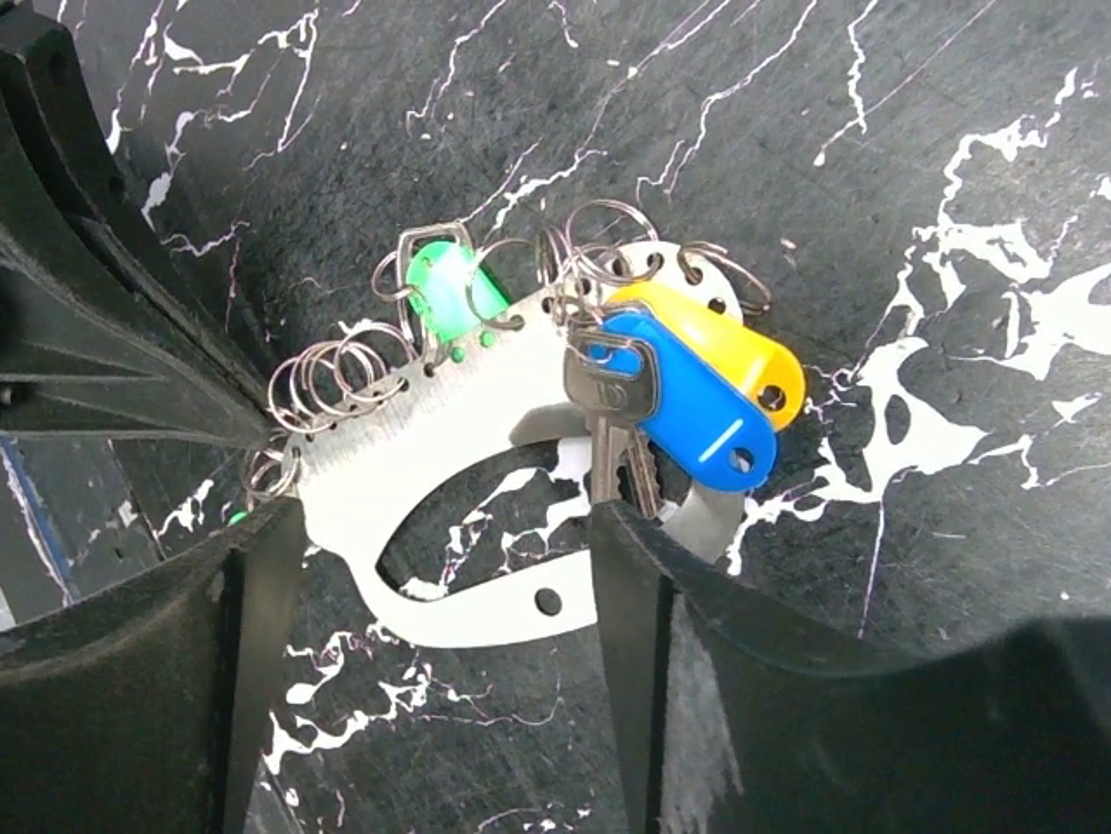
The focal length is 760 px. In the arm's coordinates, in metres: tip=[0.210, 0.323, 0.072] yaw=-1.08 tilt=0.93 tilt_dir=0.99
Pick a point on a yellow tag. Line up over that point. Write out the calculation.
Yellow tag: pixel (749, 360)
Spot straight below the gripper: (564, 476)
Gap right in the picture: about 0.049 m
Gap up in the picture: about 0.030 m
Picture right, in the arm's axes = (cos(yaw), sin(yaw)) = (cos(-1.08), sin(-1.08)) = (0.471, -0.882)
Picture up, in the arm's axes = (-sin(yaw), cos(yaw)) = (0.882, 0.471)
Move = gap right * picture right + gap up * picture up = 0.049 * (0.471, -0.882) + 0.030 * (0.882, 0.471) = (0.050, -0.029) m
Goal = tip + move = (0.210, 0.323) + (0.050, -0.029) = (0.260, 0.294) m
Length of the move = sqrt(0.050^2 + (-0.029)^2) = 0.058 m
Lined up already (within 0.02 m)? 0.058 >= 0.02, so no
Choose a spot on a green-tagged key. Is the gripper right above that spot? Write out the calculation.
Green-tagged key: pixel (441, 268)
Spot straight below the gripper: (564, 476)
Gap right in the picture: about -0.032 m
Gap up in the picture: about 0.055 m
Picture right, in the arm's axes = (cos(yaw), sin(yaw)) = (cos(-1.08), sin(-1.08)) = (0.471, -0.882)
Picture up, in the arm's axes = (-sin(yaw), cos(yaw)) = (0.882, 0.471)
Move = gap right * picture right + gap up * picture up = -0.032 * (0.471, -0.882) + 0.055 * (0.882, 0.471) = (0.033, 0.054) m
Goal = tip + move = (0.210, 0.323) + (0.033, 0.054) = (0.243, 0.377) m
Length of the move = sqrt(0.033^2 + 0.054^2) = 0.063 m
Lined up (within 0.02 m)? 0.063 >= 0.02, so no
